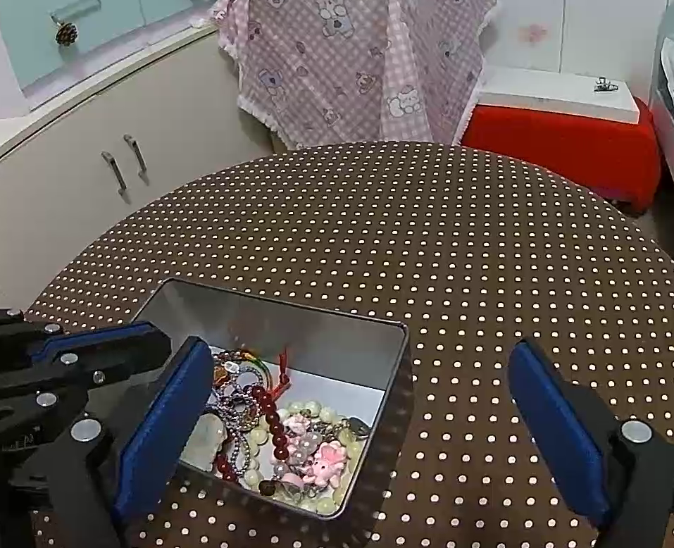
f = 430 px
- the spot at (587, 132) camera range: 113.6 centimeters
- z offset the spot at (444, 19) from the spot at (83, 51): 32.2 centimeters
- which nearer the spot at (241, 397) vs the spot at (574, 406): the spot at (574, 406)
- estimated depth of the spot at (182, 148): 97.4 centimeters
